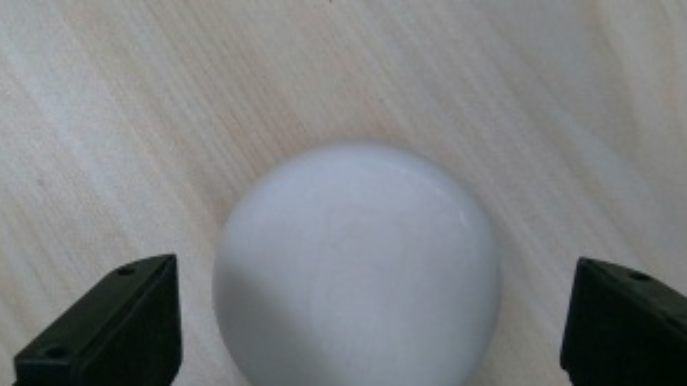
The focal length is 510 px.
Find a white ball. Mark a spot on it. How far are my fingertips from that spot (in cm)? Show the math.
Where the fingertips would meet: pixel (361, 274), depth ≈ 11.2 cm
White ball: pixel (358, 260), depth ≈ 10.9 cm
Forward = object depth − fingertip depth = 10.9 − 11.2 = -0.3 cm
Right of the fingertips ≈ -0.1 cm
Down from the fingertips ≈ -0.3 cm
Total distance = √(forward² + right² + down²) = √((-0.3)² + (-0.1)² + (-0.3)²) = 0.4 cm
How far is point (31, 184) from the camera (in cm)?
14.1
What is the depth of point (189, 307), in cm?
14.5
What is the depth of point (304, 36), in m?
0.140
